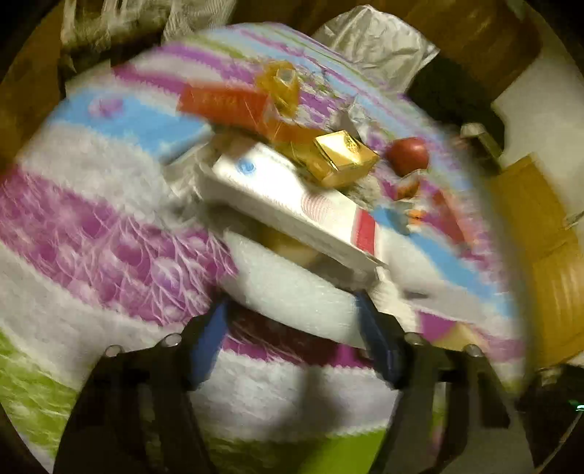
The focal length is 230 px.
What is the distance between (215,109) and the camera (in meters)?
0.10

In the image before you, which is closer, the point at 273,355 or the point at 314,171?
the point at 273,355

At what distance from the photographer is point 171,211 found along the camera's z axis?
11.5cm

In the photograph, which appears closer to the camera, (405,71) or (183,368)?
(183,368)

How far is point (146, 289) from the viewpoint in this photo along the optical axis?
89 millimetres

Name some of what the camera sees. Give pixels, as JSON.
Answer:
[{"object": "white foam bag", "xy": [292, 294]}]

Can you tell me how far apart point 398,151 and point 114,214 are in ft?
1.25

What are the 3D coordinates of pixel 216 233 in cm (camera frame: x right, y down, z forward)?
(-4.4, -0.5, 12.2)

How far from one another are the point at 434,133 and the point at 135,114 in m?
1.07

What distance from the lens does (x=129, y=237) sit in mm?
95

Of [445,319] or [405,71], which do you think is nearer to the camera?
[445,319]

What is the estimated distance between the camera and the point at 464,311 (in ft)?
0.78

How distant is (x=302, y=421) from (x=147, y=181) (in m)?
0.17

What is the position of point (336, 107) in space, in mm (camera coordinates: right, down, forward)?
(68, -217, 309)

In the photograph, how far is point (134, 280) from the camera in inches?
3.46

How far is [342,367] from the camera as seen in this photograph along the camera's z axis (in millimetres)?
119

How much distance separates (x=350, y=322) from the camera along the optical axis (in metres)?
0.11

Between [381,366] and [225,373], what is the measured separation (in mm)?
70
